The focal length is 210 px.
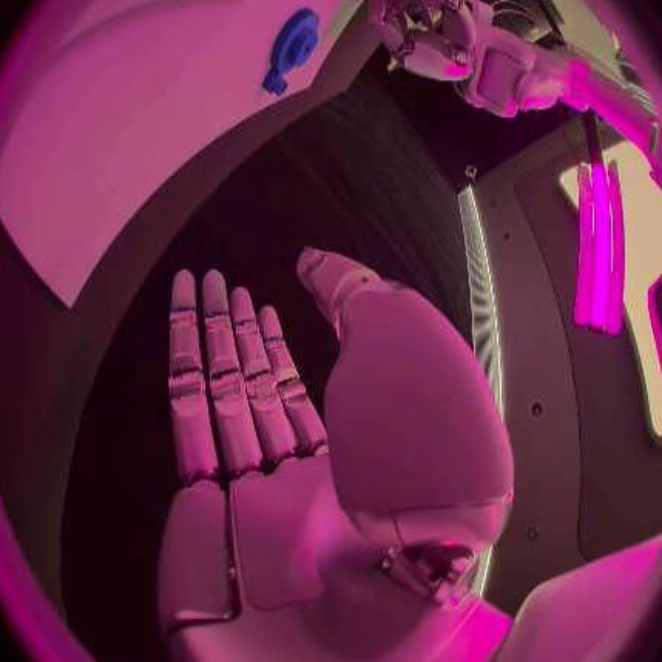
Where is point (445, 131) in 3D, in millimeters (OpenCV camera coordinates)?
(1236, -1751, 1667)

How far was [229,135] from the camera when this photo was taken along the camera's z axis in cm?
18.3

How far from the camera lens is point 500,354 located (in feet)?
4.438

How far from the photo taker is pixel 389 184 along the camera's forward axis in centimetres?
121.5

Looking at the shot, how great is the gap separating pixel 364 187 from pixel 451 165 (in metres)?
1.741

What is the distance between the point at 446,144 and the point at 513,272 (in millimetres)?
1367

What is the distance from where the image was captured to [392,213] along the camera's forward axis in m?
1.158

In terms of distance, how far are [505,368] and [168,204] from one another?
195.1cm

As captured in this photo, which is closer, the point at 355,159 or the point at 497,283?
the point at 355,159

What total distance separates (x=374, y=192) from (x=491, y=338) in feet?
4.459

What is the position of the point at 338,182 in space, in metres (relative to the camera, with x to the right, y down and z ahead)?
(0.036, -0.607, 0.961)

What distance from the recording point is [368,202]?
1.054 meters

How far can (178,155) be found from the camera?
0.388 feet

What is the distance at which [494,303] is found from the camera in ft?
4.890

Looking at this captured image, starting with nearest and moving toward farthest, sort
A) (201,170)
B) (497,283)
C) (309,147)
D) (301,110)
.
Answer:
(201,170) → (301,110) → (309,147) → (497,283)

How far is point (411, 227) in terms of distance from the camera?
4.082 feet

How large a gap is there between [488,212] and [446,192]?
1.594 ft

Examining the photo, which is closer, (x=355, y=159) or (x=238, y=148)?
(x=238, y=148)

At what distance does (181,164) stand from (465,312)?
1.841 m

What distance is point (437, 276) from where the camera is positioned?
51.80 inches

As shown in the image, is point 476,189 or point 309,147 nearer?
point 309,147

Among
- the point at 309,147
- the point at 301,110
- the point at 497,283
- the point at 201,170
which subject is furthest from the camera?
the point at 497,283

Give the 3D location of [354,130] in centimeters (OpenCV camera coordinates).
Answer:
(14.7, -106.8, 113.4)
